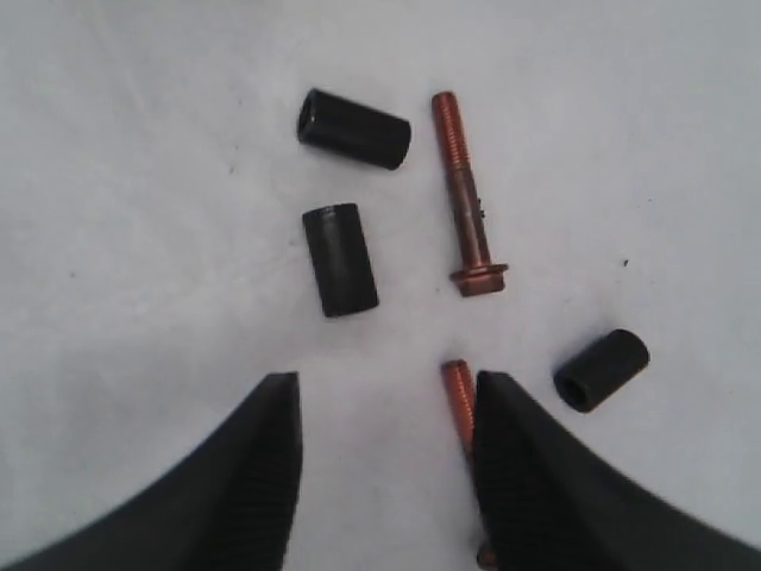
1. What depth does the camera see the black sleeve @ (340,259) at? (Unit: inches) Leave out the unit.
6.7
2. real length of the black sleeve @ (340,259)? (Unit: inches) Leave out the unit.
1.3
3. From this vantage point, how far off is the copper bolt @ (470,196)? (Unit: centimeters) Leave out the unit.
19.4
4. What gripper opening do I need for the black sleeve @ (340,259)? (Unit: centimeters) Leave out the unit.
1.7
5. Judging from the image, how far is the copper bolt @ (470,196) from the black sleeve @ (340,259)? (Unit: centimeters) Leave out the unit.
5.2
